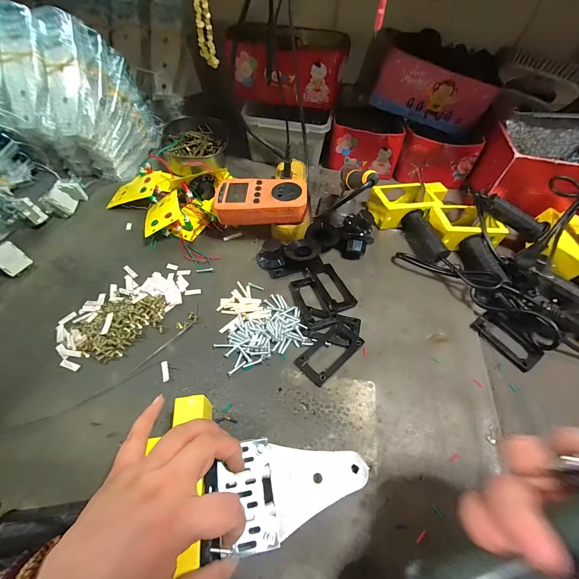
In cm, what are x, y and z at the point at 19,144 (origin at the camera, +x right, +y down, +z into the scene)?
(-47.3, -25.3, 49.6)

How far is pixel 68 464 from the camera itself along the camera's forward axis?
263mm

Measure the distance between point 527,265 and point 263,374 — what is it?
36.9 cm

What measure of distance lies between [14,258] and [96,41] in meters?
0.36

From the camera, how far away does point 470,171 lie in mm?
524

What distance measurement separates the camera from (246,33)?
470 millimetres

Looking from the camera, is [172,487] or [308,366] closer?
[172,487]

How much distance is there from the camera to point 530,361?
33.9 cm

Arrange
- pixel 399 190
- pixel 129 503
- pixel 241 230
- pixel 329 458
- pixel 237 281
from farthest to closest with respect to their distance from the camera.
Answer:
pixel 399 190 → pixel 241 230 → pixel 237 281 → pixel 329 458 → pixel 129 503

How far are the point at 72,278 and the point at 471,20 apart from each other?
802mm

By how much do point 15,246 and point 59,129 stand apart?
0.22 meters

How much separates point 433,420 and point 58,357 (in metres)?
0.41

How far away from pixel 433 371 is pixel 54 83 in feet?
2.23

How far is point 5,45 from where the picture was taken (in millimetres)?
441

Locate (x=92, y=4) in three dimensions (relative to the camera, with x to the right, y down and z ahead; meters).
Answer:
(-0.368, -0.531, 0.528)

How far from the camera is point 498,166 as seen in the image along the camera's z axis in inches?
17.63

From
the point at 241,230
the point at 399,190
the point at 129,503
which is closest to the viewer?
the point at 129,503

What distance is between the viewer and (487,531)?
0.15 m

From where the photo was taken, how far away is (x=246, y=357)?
1.052 feet

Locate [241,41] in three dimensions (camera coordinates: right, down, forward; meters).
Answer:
(-0.080, -0.417, 0.477)

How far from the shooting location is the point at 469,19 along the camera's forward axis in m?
0.52

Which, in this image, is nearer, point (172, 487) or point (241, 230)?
point (172, 487)

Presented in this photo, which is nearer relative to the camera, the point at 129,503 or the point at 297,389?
the point at 129,503
